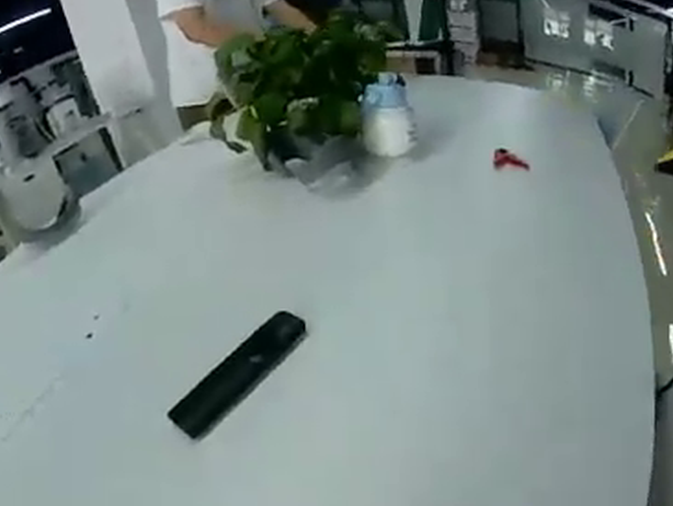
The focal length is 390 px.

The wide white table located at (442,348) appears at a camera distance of 0.334 metres.
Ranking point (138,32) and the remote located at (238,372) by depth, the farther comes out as point (138,32).
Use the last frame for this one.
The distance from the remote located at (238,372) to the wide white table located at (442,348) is 0.185 metres.
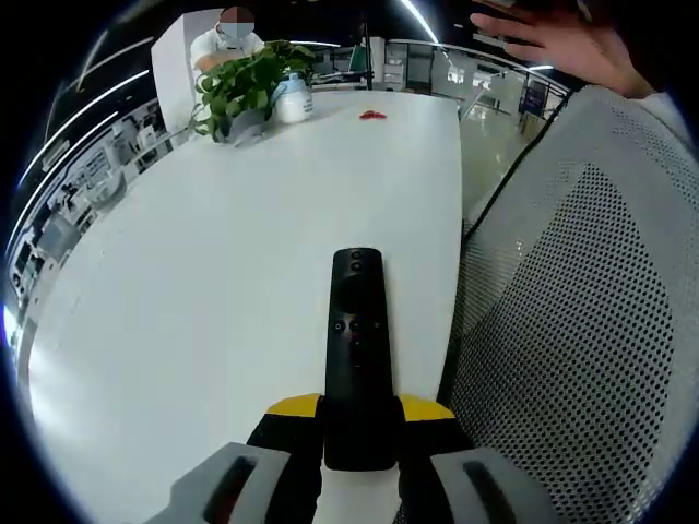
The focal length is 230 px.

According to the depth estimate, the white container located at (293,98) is 0.465 metres from the camera.
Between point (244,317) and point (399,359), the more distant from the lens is point (244,317).
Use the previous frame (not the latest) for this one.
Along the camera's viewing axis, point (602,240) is 0.451 metres out.
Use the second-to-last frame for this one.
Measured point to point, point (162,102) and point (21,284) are 2.233 metres apart.
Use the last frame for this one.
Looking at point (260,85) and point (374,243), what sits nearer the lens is point (374,243).
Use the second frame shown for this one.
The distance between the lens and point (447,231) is 0.220 metres.
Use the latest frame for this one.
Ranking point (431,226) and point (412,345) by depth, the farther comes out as point (431,226).
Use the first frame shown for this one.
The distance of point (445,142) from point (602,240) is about 0.390 metres.
